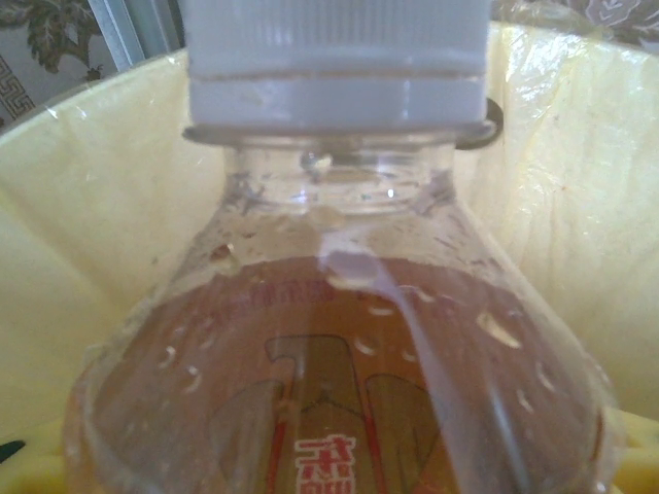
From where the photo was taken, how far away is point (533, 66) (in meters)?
0.141

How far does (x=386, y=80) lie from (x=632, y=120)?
9.1 centimetres

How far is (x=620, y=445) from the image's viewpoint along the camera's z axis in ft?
0.199

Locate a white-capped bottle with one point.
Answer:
(340,350)

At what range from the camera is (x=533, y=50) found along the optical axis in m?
0.138

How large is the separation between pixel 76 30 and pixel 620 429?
25.5 cm

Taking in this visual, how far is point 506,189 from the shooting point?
0.178m

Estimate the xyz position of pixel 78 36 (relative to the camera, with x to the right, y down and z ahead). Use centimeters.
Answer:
(-12.5, -10.4, 19.6)

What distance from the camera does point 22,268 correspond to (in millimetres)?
115

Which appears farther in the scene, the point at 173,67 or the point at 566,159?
the point at 566,159

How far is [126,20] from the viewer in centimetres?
20.5

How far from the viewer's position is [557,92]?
5.70 inches

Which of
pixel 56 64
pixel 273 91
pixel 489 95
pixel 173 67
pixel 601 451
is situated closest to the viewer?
pixel 601 451

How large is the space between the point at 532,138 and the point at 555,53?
3.4 cm

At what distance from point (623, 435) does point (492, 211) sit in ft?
0.443

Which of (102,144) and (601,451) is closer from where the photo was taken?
(601,451)

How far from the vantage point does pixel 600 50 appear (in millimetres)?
131

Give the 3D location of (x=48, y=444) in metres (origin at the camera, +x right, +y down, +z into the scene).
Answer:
(-0.045, 0.031, 0.063)
